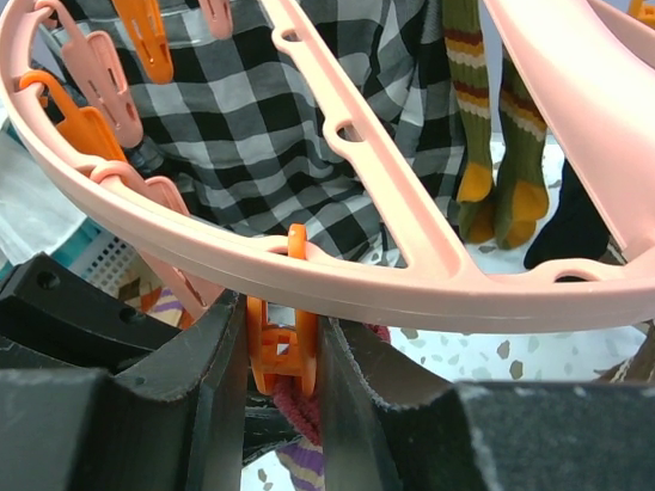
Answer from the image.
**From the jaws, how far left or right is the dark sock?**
Probably 25.3 centimeters to the right.

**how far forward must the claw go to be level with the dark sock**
18.0 centimeters along the approach axis.

